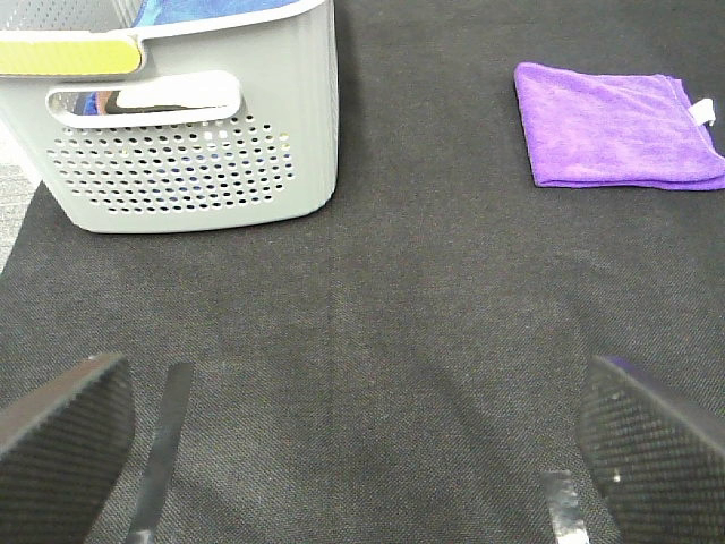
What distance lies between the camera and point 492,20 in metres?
0.674

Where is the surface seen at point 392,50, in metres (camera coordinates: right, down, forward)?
(0.037, -0.225, 0.641)

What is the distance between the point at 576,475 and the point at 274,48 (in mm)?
319

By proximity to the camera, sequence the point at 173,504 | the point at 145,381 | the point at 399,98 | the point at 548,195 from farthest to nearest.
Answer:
1. the point at 399,98
2. the point at 548,195
3. the point at 145,381
4. the point at 173,504

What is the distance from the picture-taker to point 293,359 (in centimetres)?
39.8

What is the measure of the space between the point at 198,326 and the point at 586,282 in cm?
29.5

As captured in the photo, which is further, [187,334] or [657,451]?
[187,334]

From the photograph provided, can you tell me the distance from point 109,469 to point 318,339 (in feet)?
1.014

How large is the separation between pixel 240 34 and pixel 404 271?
21.0cm

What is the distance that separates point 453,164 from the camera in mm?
517

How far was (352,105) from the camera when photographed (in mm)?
578

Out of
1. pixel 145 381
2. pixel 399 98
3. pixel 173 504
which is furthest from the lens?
pixel 399 98

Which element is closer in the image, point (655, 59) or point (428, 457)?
point (428, 457)

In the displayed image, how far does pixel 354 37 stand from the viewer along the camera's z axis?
65.6 cm

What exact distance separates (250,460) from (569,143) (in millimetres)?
382

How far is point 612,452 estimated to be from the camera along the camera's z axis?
0.329 feet

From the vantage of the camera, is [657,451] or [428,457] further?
[428,457]

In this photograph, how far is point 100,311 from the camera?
43.2cm

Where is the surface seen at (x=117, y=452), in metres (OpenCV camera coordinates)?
(-0.044, 0.037, 0.103)

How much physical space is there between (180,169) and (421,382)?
0.768 feet

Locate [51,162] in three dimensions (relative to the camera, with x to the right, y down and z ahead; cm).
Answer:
(-22.3, -6.1, 40.8)

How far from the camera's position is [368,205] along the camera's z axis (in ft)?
1.608

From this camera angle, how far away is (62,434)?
0.087 meters
